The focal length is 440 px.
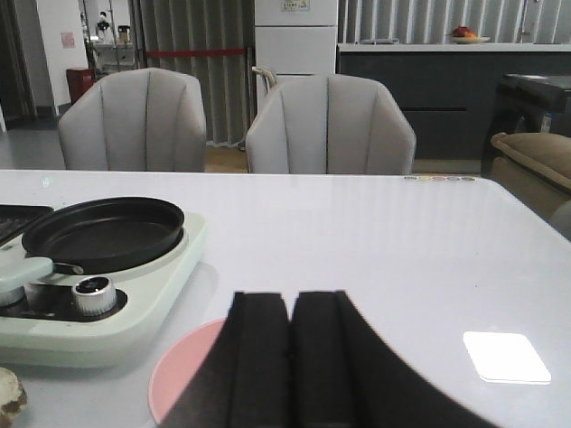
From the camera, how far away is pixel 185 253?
0.479m

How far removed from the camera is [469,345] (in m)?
0.435

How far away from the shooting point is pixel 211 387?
0.077 m

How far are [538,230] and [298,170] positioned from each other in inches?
31.43

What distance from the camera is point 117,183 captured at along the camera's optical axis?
2.856ft

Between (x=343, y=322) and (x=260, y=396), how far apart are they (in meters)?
0.029

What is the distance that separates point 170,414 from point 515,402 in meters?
0.382

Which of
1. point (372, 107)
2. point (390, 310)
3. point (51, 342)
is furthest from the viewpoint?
point (372, 107)

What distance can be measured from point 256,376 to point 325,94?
137.6 centimetres

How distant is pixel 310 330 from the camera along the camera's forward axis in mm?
96

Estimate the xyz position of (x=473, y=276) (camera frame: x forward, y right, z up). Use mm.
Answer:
(555, 232, -77)

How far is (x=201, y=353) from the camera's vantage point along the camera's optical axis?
355 millimetres

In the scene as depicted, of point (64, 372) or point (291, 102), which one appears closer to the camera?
point (64, 372)

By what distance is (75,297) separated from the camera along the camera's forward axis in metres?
0.371

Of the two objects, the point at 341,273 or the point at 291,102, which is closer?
the point at 341,273

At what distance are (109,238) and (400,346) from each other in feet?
1.112

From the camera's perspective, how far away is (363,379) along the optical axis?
0.078 metres

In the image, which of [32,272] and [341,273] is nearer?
[32,272]

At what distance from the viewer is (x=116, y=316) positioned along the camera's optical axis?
373 mm

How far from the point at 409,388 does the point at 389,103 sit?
131.4cm

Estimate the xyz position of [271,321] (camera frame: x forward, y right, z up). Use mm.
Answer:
(99, -3, -24)

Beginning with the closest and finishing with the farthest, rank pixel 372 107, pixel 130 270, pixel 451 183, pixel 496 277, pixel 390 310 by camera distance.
pixel 130 270
pixel 390 310
pixel 496 277
pixel 451 183
pixel 372 107

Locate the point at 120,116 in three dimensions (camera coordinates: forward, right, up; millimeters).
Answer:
(1510, -561, 330)
